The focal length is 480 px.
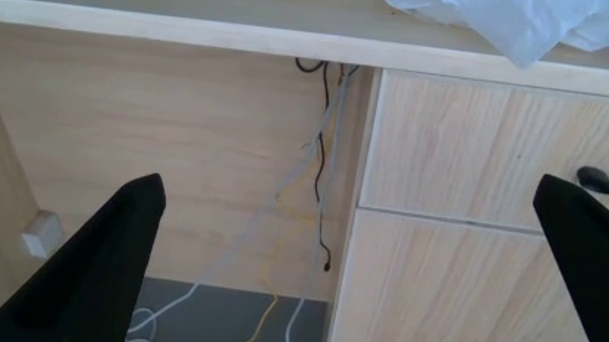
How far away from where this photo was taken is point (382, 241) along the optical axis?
38.6 cm

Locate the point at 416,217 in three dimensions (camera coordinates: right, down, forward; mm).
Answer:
(86, 36, 364)

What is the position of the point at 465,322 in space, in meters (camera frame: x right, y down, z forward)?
(0.151, 0.142, 0.436)

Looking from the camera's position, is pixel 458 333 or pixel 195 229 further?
pixel 195 229

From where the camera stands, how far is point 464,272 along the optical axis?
0.394 meters

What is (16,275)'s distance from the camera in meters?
1.079

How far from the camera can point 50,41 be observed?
873 millimetres

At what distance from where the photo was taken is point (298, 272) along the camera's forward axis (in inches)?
45.11

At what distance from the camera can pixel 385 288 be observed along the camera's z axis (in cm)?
42.2

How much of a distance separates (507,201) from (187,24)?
0.246 m

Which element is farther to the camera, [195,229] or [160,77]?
[195,229]

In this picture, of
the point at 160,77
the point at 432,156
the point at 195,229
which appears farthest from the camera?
the point at 195,229

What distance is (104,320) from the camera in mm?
89

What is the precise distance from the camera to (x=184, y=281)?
4.049 ft

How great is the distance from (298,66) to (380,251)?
1.657ft

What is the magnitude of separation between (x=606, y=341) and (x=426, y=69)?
0.219 meters

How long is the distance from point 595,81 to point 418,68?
0.331ft
